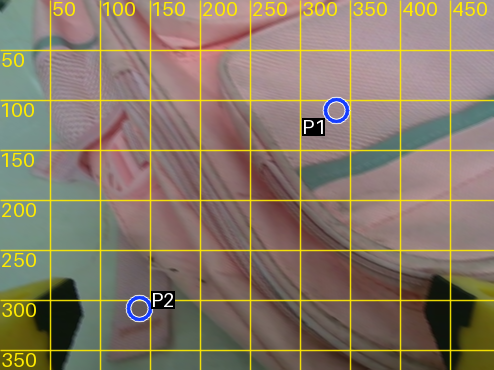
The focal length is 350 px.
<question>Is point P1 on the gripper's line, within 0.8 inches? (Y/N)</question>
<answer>N.</answer>
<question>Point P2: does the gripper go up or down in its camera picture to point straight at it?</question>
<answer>down</answer>
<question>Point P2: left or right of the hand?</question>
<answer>left</answer>
